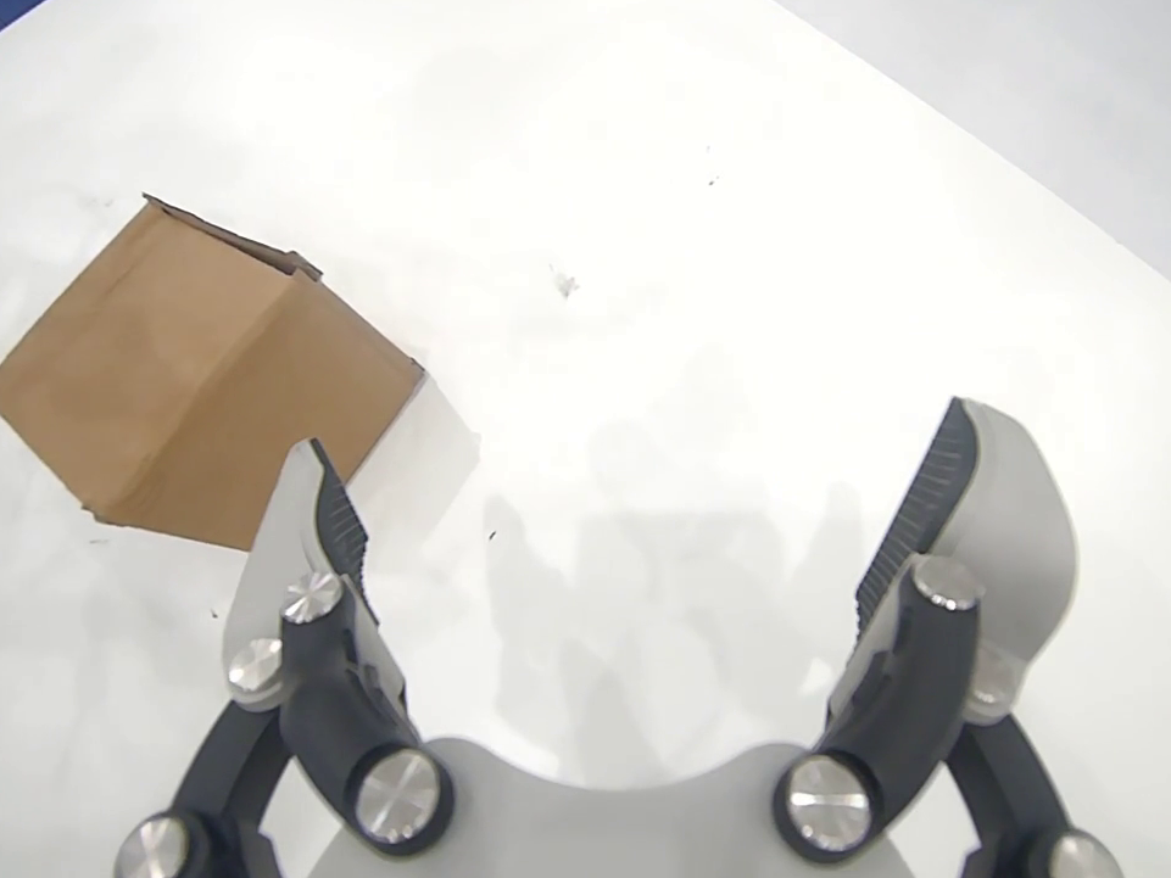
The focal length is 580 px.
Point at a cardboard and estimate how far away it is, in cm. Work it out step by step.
Pixel: (167, 385)
Edges: (94, 512), (310, 264)
Size in pixels = sqrt((310 - 94)**2 + (512 - 264)**2) = 329 px
Physical size ~ 8.6 cm
Depth = focal length * physical size / size in pixels = 580 * 8.6 / 329 = 15.2 cm
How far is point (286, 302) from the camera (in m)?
0.161
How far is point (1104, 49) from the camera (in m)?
1.141
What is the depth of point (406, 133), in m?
0.295
